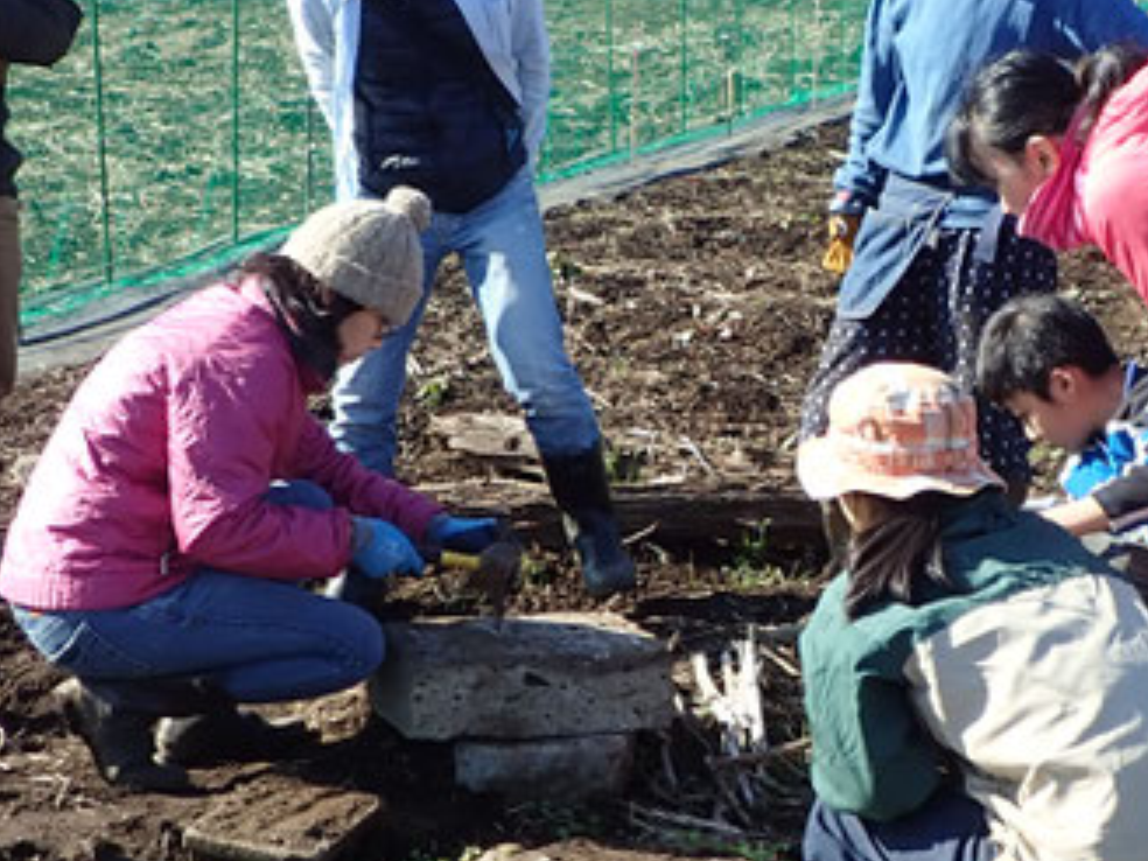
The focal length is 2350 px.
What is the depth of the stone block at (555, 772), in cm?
419.5
